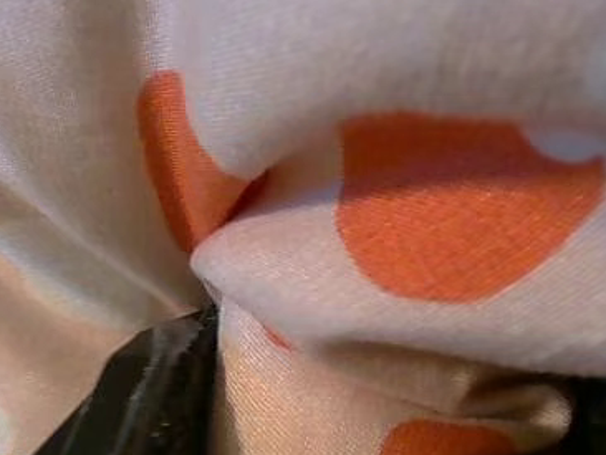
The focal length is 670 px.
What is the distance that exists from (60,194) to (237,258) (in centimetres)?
2.6

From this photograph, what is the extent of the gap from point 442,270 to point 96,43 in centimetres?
4.3

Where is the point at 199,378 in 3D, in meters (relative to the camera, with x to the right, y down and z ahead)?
(-0.012, 0.017, 0.077)

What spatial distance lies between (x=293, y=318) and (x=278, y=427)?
0.044ft

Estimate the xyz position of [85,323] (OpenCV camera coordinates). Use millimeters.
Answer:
(-33, 15, 102)

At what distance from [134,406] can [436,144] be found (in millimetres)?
40

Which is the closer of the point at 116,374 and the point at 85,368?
the point at 116,374

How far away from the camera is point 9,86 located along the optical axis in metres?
0.076

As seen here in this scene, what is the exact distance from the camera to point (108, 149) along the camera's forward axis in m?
0.079

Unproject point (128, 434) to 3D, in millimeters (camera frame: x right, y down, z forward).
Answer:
(-17, 21, 66)

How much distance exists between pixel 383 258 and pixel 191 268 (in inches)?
1.37

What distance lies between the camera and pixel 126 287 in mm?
96

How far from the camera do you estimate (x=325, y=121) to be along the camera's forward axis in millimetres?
61

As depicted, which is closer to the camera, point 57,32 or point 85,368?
point 57,32

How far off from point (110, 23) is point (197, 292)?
3.8cm

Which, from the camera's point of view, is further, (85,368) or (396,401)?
(85,368)

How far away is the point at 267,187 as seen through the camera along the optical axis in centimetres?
7.3

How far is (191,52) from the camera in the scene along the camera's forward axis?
0.220 ft

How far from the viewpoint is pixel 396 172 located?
6.2cm

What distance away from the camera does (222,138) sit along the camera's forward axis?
0.227 ft

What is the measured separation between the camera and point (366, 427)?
2.83 inches
